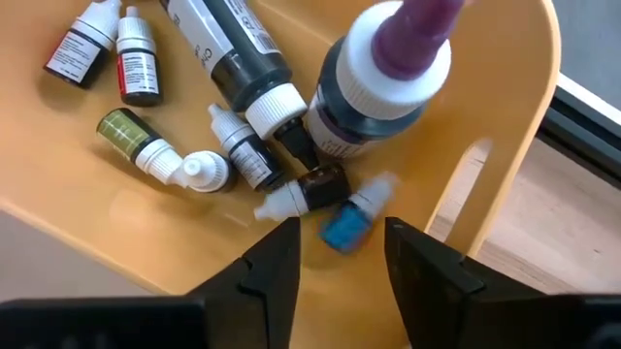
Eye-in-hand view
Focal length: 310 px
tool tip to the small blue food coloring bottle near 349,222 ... 0.044 m.
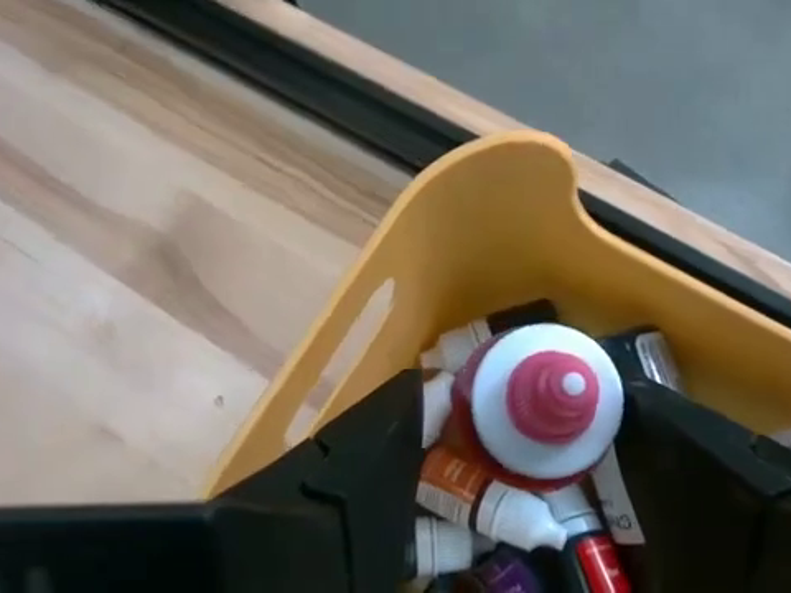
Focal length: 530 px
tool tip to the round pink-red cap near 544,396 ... 0.017 m.
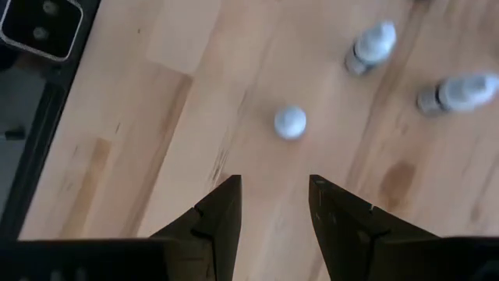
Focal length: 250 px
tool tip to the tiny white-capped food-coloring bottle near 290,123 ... 0.036 m.
